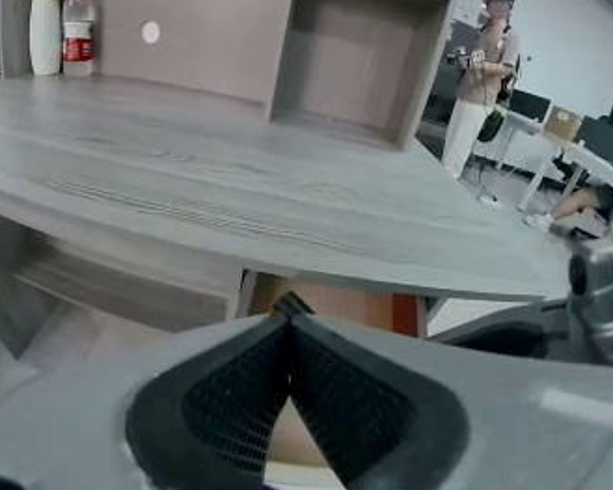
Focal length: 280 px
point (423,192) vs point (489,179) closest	Point (423,192)
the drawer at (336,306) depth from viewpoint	33.4 centimeters
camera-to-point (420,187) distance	35.8 centimeters
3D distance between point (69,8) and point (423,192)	76.5 centimeters
